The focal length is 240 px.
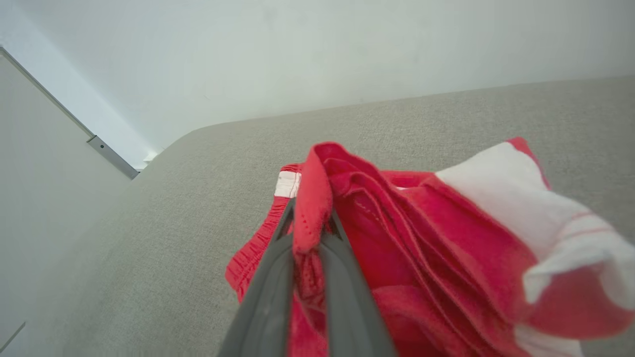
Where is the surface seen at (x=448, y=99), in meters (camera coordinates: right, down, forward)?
(0.169, -0.127, 0.308)

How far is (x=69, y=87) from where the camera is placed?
0.855m

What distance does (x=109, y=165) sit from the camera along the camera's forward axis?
970 millimetres

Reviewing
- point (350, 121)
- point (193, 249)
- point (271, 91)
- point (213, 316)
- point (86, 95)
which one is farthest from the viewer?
point (86, 95)

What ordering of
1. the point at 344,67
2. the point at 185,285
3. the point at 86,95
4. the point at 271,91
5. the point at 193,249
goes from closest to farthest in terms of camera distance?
the point at 185,285 < the point at 193,249 < the point at 344,67 < the point at 271,91 < the point at 86,95

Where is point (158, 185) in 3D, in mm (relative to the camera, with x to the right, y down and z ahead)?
(-291, -23, 438)

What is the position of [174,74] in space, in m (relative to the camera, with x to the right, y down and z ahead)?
(-0.416, -0.360, 0.693)

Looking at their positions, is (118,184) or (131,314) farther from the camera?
(118,184)

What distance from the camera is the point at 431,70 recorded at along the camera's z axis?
1.421ft

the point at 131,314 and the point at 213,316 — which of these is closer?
the point at 213,316

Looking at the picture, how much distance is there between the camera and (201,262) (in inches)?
9.98

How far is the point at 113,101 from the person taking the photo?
931 millimetres

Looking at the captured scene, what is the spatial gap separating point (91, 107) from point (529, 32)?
1.338 meters

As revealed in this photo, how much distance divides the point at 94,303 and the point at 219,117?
23.64 inches

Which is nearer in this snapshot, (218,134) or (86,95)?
(218,134)

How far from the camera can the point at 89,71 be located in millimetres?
850

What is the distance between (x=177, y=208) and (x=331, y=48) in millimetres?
406

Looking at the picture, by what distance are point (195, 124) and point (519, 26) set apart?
86.0 centimetres

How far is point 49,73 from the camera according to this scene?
79.2 cm

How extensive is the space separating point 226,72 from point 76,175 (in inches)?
27.26

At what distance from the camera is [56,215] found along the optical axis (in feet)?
2.345

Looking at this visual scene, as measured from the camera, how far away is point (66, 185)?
30.33 inches

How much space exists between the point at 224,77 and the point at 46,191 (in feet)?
2.221
